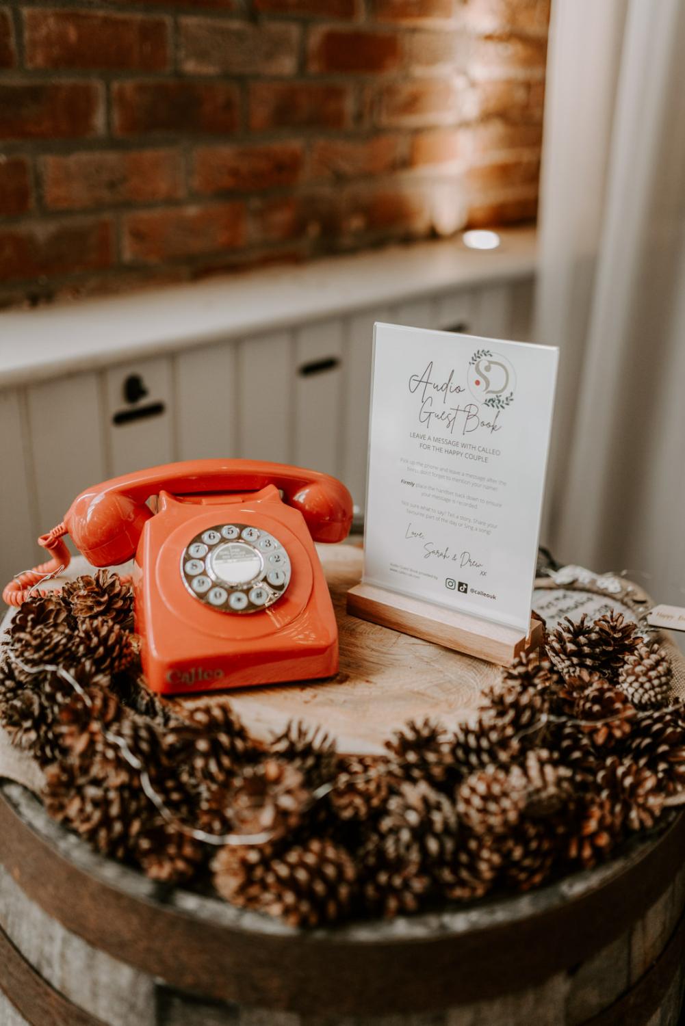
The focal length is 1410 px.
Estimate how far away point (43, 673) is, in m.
0.932
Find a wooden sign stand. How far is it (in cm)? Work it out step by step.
Location: (444, 624)
Endpoints: (347, 599), (538, 646)
Span in the image = √((538 - 347)² + (646 - 599)²) = 197 px
Actual span ≈ 14.2 cm
Depth = focal length × actual span / span in the image = 1410 × 14.2 / 197 = 101.6 cm
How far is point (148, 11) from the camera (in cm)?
143.8
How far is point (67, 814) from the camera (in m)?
0.851
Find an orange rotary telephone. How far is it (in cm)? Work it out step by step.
Location: (215, 568)
Endpoints: (59, 524), (330, 601)
Span in the image = √((330 - 59)² + (601 - 524)²) = 282 px
Actual span ≈ 19.8 cm
Depth = focal length × actual span / span in the image = 1410 × 19.8 / 282 = 99.0 cm
